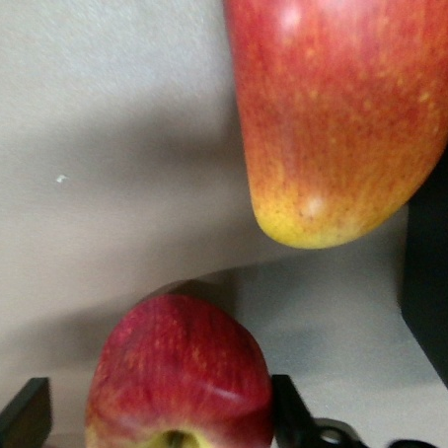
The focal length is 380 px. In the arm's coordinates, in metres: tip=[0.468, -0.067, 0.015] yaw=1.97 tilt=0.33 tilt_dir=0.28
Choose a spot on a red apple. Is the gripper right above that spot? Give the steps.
Red apple: pixel (179, 387)
Where the gripper would land: (162, 385)
Gap right in the picture ≈ 0.010 m
Gap up in the picture ≈ 0.034 m
Picture right, in the arm's axes = (cos(yaw), sin(yaw)) = (cos(1.97), sin(1.97)) = (-0.389, 0.921)
Picture up, in the arm's axes = (-sin(yaw), cos(yaw)) = (-0.921, -0.389)
Move = gap right × picture right + gap up × picture up = 0.010 × (-0.389, 0.921) + 0.034 × (-0.921, -0.389) = (-0.035, -0.004) m
Target = tip + move = (0.468, -0.067) + (-0.035, -0.004) = (0.433, -0.071) m
Length of the move = √((-0.035)² + (-0.004)²) = 0.035 m
Lined up (within 0.02 m)? 0.035 ≥ 0.02, so no
